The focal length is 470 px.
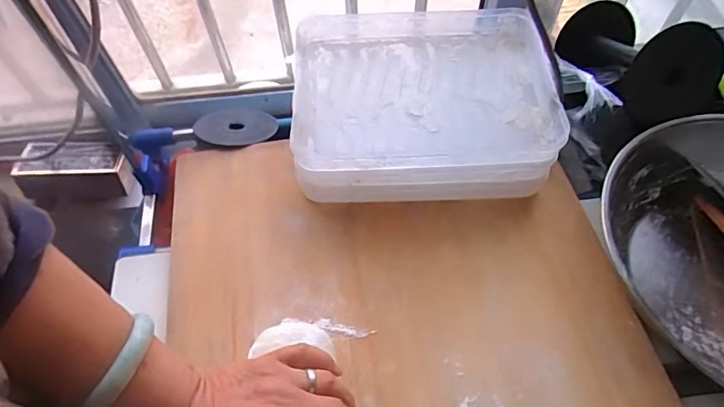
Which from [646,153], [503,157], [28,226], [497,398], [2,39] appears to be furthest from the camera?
[2,39]

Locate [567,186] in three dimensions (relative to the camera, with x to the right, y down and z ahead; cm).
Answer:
(23.0, -1.9, 52.6)

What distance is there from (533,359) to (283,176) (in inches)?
12.79

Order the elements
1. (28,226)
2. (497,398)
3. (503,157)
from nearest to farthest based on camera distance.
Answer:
(28,226)
(497,398)
(503,157)

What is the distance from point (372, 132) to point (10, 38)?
67.4 centimetres

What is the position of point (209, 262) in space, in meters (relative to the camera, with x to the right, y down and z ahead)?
(-0.162, 0.062, 0.494)

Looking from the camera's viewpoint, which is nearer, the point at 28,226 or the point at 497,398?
the point at 28,226

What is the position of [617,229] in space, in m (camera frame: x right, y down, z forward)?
(0.270, 0.027, 0.498)

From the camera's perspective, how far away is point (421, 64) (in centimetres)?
54.0

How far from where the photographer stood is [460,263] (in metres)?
0.487

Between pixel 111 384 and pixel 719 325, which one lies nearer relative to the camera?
pixel 111 384

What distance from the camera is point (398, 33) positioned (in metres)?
0.553

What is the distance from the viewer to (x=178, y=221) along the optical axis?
1.712ft

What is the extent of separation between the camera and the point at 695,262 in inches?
19.68

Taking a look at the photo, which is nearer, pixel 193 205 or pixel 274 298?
pixel 274 298

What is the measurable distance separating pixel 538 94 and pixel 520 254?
0.580 ft

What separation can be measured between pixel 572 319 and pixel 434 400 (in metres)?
0.157

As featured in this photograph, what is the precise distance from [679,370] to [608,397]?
0.090 meters

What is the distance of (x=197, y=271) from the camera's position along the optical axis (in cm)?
49.1

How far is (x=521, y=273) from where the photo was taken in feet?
1.572

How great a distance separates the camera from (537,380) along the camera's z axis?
1.377 ft

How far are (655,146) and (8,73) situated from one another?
38.70 inches

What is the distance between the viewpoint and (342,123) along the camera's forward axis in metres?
0.507
